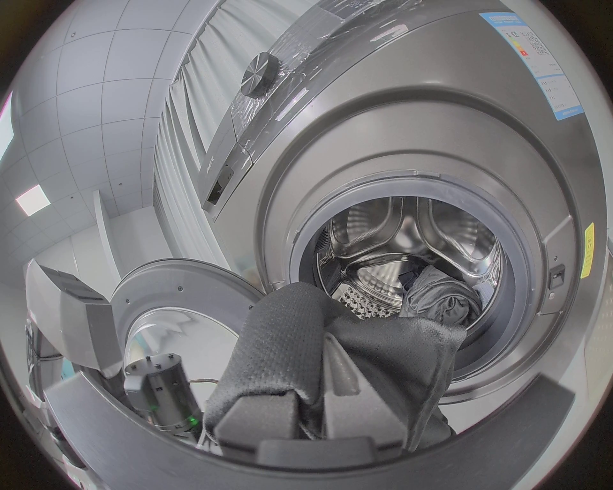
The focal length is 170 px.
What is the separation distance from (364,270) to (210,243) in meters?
1.24

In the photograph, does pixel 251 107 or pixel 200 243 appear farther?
pixel 200 243

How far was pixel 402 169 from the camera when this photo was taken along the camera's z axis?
12.3 cm

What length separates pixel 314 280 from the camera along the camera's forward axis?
290mm

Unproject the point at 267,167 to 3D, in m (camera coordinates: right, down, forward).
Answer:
(-0.050, -0.098, 0.197)

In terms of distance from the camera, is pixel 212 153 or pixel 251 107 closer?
pixel 251 107

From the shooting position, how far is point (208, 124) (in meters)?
0.93

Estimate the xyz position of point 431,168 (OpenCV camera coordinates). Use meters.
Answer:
(0.103, -0.063, 0.109)

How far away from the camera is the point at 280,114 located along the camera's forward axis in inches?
6.00

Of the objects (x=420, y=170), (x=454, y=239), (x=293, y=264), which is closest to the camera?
(x=420, y=170)

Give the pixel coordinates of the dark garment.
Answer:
(281, 331)

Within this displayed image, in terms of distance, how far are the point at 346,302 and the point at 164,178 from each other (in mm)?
2271

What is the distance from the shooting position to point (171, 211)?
5.388ft

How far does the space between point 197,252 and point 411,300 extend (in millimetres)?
1775

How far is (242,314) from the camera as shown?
26.0 cm

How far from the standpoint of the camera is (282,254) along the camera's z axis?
10.14 inches

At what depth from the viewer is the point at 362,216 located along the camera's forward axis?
1.466 feet

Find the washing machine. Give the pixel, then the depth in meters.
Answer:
(415,127), 0.101 meters

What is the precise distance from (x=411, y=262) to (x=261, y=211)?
40.7 centimetres
